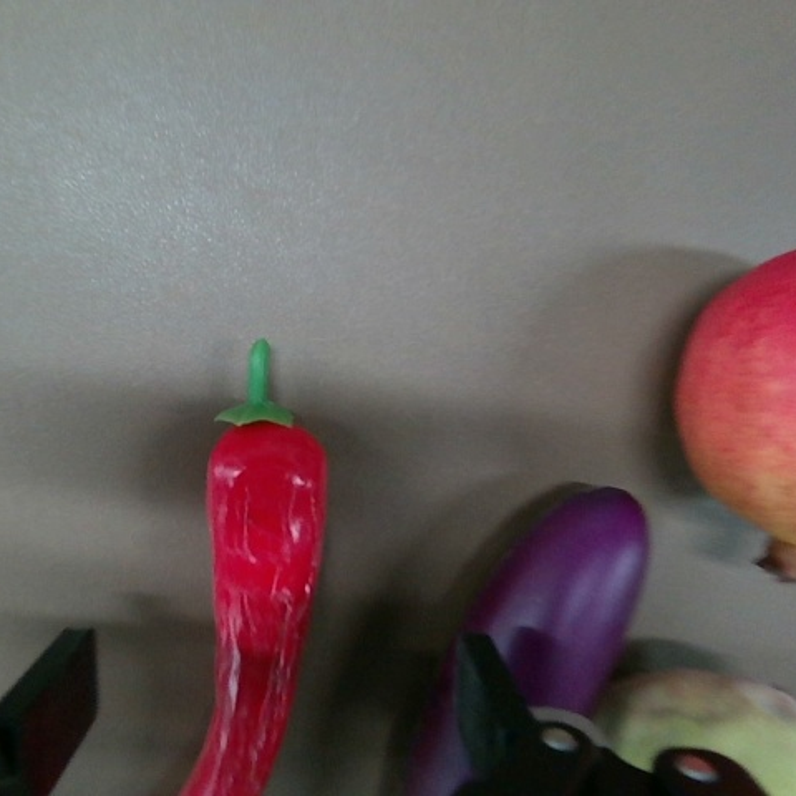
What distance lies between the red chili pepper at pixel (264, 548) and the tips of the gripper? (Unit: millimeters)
26 millimeters
